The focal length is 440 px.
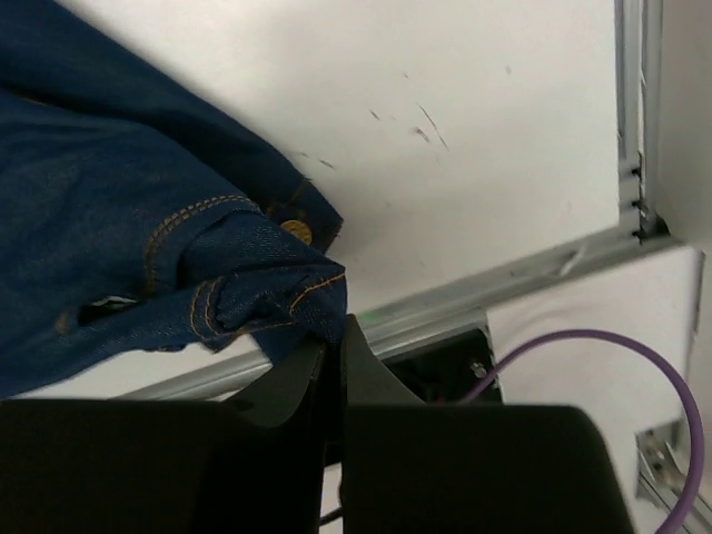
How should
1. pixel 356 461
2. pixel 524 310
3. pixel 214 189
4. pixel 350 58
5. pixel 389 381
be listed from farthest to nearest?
pixel 524 310, pixel 350 58, pixel 214 189, pixel 389 381, pixel 356 461

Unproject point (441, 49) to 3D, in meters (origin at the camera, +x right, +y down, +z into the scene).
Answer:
(0.055, -0.146, 0.282)

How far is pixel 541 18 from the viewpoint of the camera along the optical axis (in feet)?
0.92

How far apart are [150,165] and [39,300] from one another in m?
0.12

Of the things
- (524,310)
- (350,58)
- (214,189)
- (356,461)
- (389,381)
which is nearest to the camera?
(356,461)

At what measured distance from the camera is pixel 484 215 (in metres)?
0.34

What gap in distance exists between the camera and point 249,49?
0.27 m

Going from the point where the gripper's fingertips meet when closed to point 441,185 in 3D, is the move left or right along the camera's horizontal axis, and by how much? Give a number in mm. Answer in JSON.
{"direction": "right", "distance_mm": 70}

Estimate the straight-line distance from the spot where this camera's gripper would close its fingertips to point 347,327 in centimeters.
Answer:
2.2

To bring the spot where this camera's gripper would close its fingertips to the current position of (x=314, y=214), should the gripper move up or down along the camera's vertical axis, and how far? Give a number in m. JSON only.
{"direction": "up", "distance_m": 0.059}

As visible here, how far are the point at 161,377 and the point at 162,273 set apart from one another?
0.17 meters

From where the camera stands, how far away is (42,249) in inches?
10.42

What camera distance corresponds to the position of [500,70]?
29.3 cm

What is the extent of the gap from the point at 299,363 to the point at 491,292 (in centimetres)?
31.2

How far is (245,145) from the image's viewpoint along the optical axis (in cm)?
28.6

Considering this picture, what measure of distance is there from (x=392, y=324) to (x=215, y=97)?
0.23 meters

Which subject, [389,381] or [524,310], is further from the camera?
[524,310]

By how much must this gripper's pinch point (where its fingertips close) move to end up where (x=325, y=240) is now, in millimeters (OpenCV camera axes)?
(-16, -41, 172)

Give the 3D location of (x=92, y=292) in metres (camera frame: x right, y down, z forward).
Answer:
(-0.163, 0.011, 0.267)

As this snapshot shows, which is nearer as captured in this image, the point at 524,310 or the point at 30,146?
the point at 30,146

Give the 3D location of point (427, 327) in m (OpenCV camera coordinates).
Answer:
(0.064, 0.048, 0.390)

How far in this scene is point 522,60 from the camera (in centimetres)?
29.2

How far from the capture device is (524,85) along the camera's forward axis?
300 mm

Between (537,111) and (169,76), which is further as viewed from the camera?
(537,111)

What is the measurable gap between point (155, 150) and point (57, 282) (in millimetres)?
105

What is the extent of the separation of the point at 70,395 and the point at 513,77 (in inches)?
17.03

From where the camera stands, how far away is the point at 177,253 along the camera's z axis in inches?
9.01
